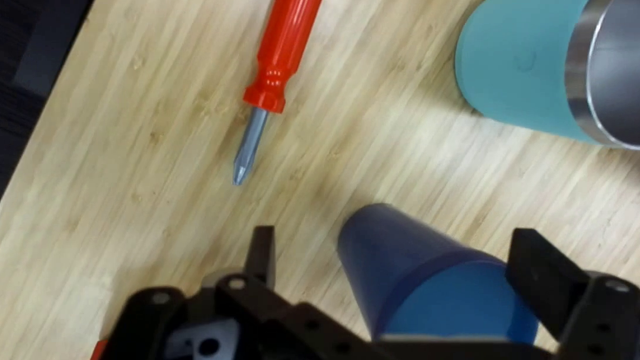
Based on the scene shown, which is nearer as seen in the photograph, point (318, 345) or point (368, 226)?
point (318, 345)

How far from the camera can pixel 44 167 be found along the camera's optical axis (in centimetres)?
25.3

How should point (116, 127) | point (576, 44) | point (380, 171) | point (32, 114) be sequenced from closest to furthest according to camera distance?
point (576, 44) → point (116, 127) → point (380, 171) → point (32, 114)

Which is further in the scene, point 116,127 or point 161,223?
point 161,223

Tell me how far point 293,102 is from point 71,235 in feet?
0.535

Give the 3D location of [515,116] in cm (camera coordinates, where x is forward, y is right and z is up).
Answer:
(26.6, 11.9, 3.9)

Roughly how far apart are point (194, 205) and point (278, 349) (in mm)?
207

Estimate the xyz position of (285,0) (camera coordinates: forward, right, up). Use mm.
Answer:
(241, -19, 99)

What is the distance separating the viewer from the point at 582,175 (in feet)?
1.186

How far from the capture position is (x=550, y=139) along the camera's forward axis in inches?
13.46

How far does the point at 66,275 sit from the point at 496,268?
0.256 meters

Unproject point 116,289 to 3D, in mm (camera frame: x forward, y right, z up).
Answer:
(285, -136, -73)

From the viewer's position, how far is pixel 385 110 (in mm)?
299

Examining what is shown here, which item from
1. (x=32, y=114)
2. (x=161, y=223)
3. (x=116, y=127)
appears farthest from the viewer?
(x=32, y=114)

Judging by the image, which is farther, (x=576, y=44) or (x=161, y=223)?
(x=161, y=223)

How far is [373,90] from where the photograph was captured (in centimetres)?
29.3

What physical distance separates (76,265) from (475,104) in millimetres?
285

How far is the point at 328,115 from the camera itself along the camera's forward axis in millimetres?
290

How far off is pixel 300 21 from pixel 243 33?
3.8 centimetres

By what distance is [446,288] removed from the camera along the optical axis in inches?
7.84

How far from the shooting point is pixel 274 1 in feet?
0.853

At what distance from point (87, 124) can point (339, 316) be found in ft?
0.744

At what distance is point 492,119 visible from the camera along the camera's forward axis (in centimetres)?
30.4
